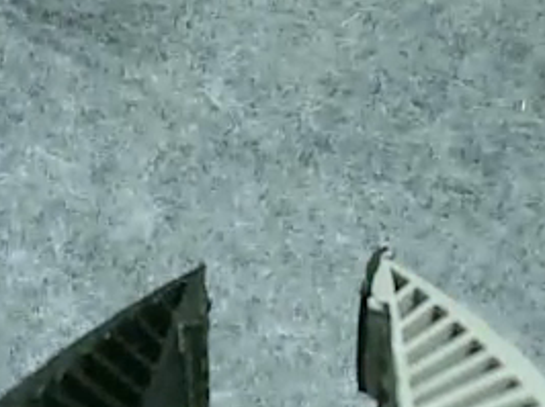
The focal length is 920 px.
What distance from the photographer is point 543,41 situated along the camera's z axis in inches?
8.31

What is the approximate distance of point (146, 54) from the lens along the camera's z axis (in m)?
0.207

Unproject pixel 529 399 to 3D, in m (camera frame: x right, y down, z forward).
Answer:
(0.028, 0.021, 0.103)

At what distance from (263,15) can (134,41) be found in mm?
30

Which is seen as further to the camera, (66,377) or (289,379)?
(289,379)

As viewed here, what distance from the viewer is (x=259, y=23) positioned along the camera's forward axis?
8.21 inches

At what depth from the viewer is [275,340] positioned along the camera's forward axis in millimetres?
204

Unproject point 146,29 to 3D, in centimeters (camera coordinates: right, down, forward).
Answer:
(-2.9, -3.9, 20.7)

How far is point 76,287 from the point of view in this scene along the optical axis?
0.665 feet

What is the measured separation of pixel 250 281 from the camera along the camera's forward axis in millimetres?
204

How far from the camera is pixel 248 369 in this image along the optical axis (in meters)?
0.203

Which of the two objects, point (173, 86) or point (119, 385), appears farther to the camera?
point (173, 86)

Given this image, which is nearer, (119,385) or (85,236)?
(119,385)

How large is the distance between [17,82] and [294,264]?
0.242 ft

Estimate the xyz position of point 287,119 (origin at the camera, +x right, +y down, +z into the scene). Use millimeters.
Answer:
(3, -19, 207)

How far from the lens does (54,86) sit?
206 millimetres

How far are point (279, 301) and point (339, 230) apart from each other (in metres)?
0.021

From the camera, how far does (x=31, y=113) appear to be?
0.205m

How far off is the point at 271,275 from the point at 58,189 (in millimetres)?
51

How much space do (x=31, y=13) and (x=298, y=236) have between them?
7.8cm

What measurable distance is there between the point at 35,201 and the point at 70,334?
0.099 ft
